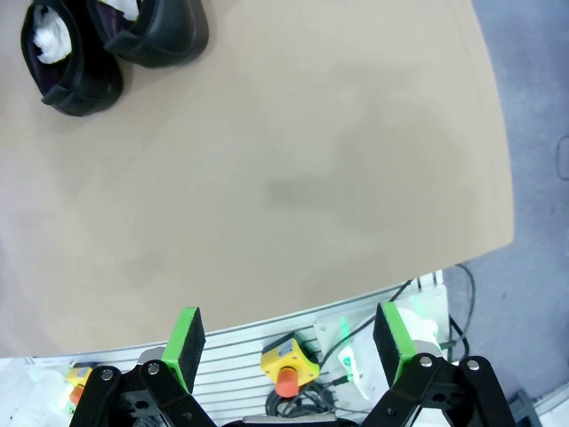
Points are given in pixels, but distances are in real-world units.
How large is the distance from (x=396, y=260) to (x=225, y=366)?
16.21 inches

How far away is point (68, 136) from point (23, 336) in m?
0.395

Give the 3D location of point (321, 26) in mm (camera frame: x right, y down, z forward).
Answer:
(38, -194, 283)

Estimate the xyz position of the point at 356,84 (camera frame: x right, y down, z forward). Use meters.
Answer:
(0.074, -0.137, 0.301)

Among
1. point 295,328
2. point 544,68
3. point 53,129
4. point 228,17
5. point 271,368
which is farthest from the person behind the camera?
point 544,68

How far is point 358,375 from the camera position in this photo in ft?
1.535

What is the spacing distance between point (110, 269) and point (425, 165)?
39.7cm

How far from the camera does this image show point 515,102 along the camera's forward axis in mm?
1093

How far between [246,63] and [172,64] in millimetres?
77

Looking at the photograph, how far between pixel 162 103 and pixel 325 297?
0.286 meters

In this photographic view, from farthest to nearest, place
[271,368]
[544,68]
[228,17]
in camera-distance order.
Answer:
[544,68]
[271,368]
[228,17]

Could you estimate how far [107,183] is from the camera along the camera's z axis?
0.338 m

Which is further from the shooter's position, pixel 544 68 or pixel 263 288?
pixel 544 68

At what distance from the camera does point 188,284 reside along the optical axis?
14.74 inches

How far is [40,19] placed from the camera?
210 mm

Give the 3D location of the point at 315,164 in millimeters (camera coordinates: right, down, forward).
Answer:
(32, -57, 328)

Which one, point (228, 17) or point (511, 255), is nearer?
point (228, 17)

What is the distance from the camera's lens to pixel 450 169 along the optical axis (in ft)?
1.065

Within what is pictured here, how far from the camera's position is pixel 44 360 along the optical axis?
1.987ft

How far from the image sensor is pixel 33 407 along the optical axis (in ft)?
1.622

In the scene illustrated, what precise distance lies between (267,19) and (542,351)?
238.0 centimetres

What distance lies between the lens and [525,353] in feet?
4.936

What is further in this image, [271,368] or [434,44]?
[271,368]
